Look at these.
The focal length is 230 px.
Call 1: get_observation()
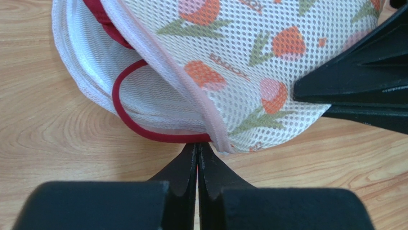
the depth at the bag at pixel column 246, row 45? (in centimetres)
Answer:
Somewhere near 12.5 centimeters.
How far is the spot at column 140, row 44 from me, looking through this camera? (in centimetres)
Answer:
9.9 centimeters or so.
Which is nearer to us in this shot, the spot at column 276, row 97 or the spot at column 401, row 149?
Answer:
The spot at column 276, row 97 is nearer.
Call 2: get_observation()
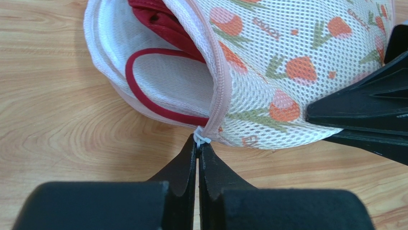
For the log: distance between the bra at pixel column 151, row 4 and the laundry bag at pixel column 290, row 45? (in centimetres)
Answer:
Roughly 8.8 centimeters in a straight line.
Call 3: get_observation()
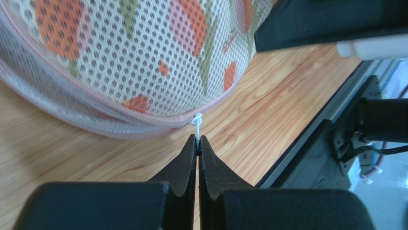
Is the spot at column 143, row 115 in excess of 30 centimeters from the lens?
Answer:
no
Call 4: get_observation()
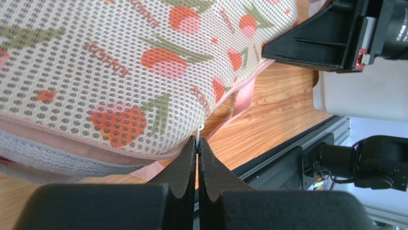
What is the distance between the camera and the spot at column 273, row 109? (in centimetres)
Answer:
Approximately 35.6 centimeters.
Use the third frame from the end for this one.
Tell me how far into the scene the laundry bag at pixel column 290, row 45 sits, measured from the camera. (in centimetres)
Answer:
I'd estimate 14.8 centimeters.
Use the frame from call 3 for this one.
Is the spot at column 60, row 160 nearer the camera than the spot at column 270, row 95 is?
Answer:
yes
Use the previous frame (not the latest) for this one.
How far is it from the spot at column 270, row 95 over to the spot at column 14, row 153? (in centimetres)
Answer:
My estimate is 20.9 centimeters.
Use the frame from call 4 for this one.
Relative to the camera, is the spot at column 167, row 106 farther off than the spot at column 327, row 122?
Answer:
no
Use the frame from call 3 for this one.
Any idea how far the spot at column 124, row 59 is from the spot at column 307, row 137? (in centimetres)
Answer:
Close to 23.8 centimeters.
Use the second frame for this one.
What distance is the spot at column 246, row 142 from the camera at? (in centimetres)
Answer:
Close to 12.5 centimeters.
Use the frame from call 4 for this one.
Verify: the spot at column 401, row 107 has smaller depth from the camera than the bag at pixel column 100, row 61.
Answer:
no
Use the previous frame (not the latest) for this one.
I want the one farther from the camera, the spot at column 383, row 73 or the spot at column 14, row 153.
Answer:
The spot at column 383, row 73, by depth.
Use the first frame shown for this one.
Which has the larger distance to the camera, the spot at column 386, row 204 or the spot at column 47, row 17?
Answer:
The more distant is the spot at column 386, row 204.
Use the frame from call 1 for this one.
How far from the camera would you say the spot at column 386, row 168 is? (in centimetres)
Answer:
I'd say 24.0 centimeters.
